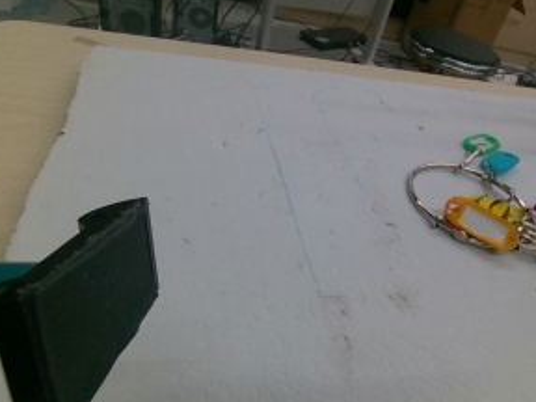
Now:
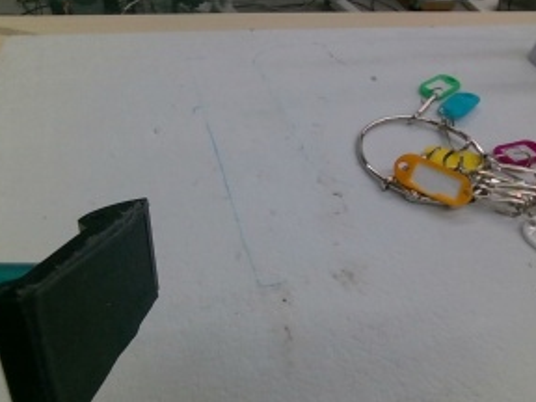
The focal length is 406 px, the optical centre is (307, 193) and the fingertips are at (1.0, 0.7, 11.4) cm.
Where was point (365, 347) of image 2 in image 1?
[420, 367]
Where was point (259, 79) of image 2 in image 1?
[318, 113]
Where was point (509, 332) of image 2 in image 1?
out of view
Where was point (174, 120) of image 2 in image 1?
[241, 137]
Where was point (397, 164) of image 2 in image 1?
[448, 204]
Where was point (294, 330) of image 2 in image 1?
[354, 341]
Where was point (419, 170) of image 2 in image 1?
[469, 212]
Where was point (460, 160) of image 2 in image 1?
[507, 209]
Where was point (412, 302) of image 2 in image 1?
[462, 332]
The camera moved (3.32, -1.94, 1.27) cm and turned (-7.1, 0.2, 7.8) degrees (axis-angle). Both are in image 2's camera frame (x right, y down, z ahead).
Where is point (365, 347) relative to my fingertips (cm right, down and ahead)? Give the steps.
Match in image 1: (420, 367)
Lens distortion: small
Without the rotation = (420, 367) rotated by (7.1, -0.2, -7.8) degrees = (432, 294)
Disparity in x = 432 - 365 = 67 px
Pixels from centre = 432 - 307 = 125 px
Depth = (focal length * move right - pixels from centre * move ahead) / disparity = (406 * 3.32 - 125 * 1.27) / 67 = (1347.92 - 158.75) / 67 = 1189.17 / 67 = 17.7 cm
Right of the camera = (x - centre x) * depth / focal length = (365 - 307) * 17.7 / 406 = 2.5 cm
Down from the camera = (y - centre y) * depth / focal length = (347 - 193) * 17.7 / 406 = 6.7 cm
Offset = (right, down, depth) - fingertips = (2.5, 6.7, 17.7) - (1.0, 0.7, 11.4) = (1.5, 6.0, 6.3) cm
Between the fingers? no
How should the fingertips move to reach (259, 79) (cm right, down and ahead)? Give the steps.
Match in image 1: (318, 113)
Lens distortion: small
Without the rotation = (318, 113) rotated by (7.1, -0.2, -7.8) degrees = (302, 59)
Disparity in x = 302 - 259 = 43 px
Pixels from centre = 302 - 307 = -5 px
Depth = (focal length * move right - pixels from centre * move ahead) / disparity = (406 * 3.32 - (-5) * 1.27) / 43 = (1347.92 - (-6.35)) / 43 = 1354.27 / 43 = 31.5 cm
Right of the camera = (x - centre x) * depth / focal length = (259 - 307) * 31.5 / 406 = -3.7 cm
Down from the camera = (y - centre y) * depth / focal length = (79 - 193) * 31.5 / 406 = -8.8 cm
Offset = (right, down, depth) - fingertips = (-3.7, -8.8, 31.5) - (1.0, 0.7, 11.4) = (-4.7, -9.5, 20.1) cm
Between the fingers? no
